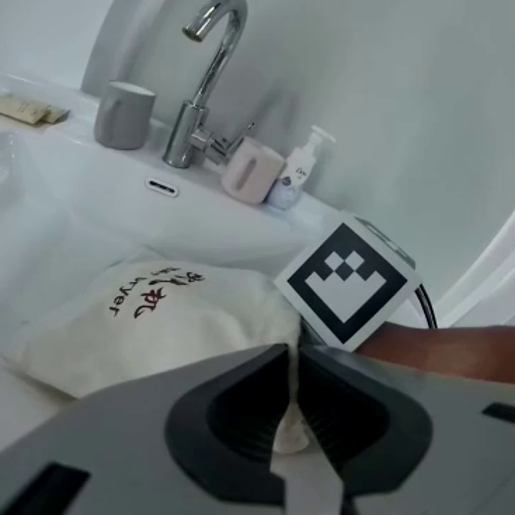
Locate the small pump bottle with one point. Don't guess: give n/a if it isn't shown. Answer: (305,163)
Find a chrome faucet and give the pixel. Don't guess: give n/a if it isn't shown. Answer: (212,72)
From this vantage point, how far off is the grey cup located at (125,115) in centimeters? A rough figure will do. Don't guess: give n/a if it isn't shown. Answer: 24 centimeters
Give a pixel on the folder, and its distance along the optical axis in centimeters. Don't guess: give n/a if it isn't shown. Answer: n/a
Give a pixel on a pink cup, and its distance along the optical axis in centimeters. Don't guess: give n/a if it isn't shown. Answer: (251,171), 32 centimeters
